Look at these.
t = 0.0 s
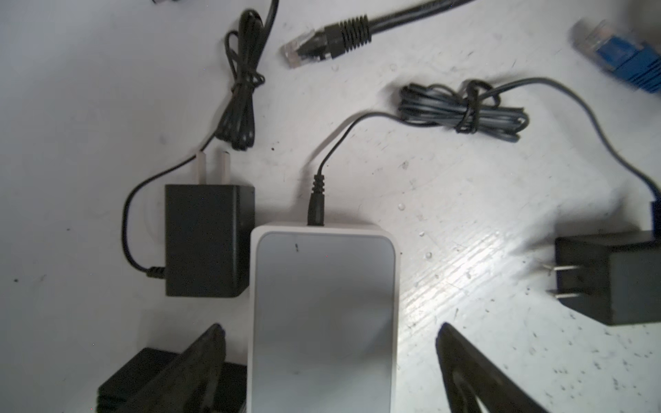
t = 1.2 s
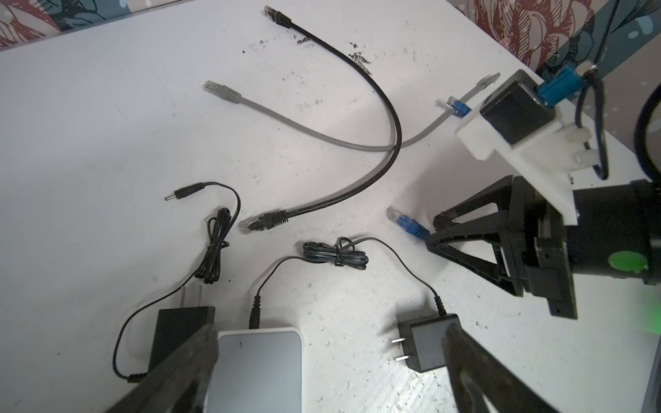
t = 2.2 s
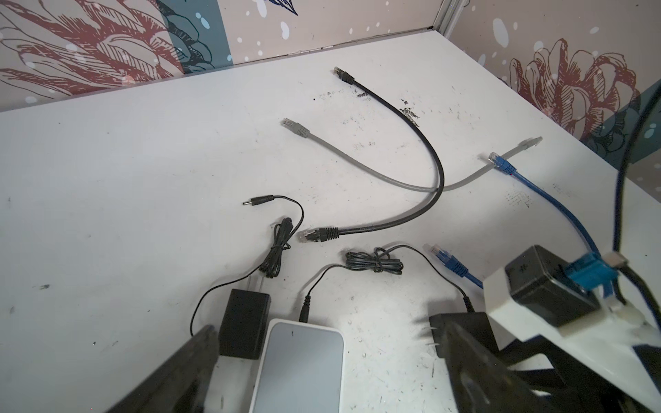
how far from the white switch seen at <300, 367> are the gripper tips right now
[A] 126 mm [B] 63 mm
A
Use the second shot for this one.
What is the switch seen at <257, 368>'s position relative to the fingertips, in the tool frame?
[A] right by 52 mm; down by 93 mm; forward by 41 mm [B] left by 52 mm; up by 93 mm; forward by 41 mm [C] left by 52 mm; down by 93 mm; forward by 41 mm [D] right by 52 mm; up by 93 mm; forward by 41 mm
C
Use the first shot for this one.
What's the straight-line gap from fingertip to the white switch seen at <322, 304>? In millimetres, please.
15 mm
